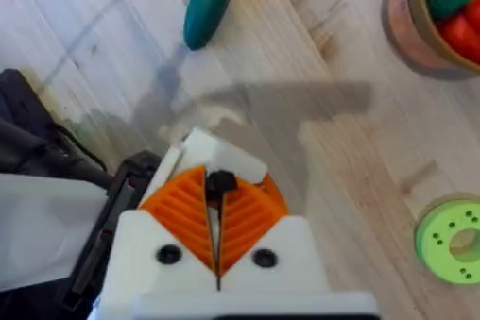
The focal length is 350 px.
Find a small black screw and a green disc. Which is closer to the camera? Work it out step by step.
Small black screw: pixel (169, 255), depth: about 12.3 cm
Green disc: pixel (465, 263), depth: about 36.0 cm
Compare the depths: 12.3 < 36.0
Closer: small black screw
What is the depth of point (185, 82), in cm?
37.4
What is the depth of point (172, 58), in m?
0.371
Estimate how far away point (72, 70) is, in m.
0.385
